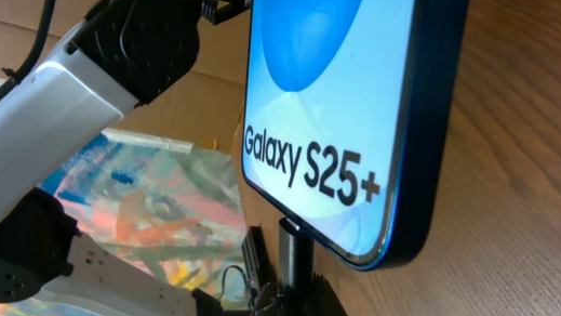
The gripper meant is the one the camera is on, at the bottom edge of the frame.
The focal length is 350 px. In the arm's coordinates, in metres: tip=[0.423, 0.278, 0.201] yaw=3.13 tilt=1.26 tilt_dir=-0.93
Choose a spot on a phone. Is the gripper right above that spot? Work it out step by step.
Phone: at (356, 47)
Going straight down, the gripper lands: right of the image
Gap right in the image ≈ 0.056 m, ignoring height (the point only appears left of the landing spot because of the viewpoint)
Gap up in the image ≈ 0.037 m
Image right, in the arm's axes = (cos(yaw), sin(yaw)) = (cos(3.13), sin(3.13)) = (-1.000, 0.012)
Image up, in the arm's axes = (-sin(yaw), cos(yaw)) = (-0.012, -1.000)
Move = gap right × image right + gap up × image up = 0.056 × (-1.000, 0.012) + 0.037 × (-0.012, -1.000) = (-0.056, -0.036) m
New position = tip + move = (0.423, 0.278) + (-0.056, -0.036) = (0.367, 0.242) m
Length of the move = √((-0.056)² + (-0.036)²) = 0.067 m
Lined up (within 0.02 m)? 0.067 ≥ 0.02, so no
